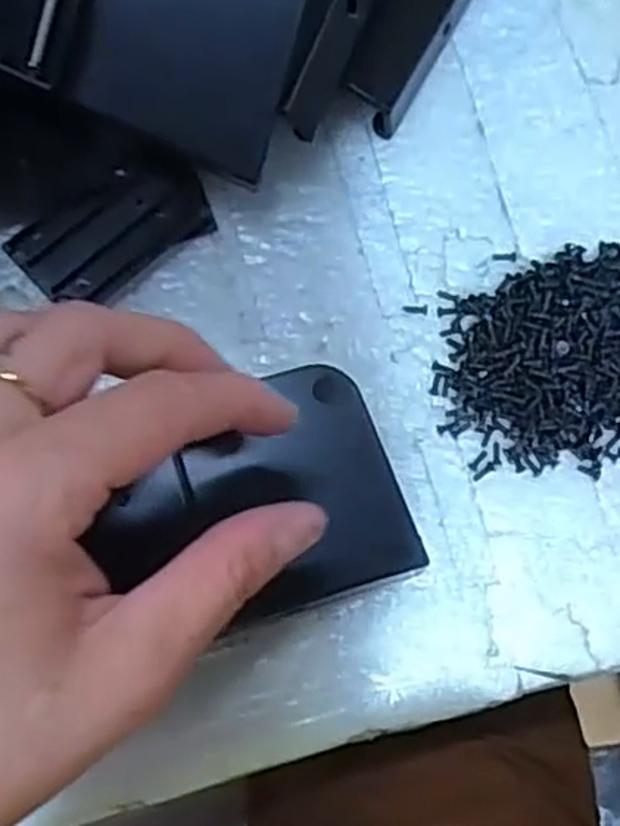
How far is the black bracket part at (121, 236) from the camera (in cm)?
29.4
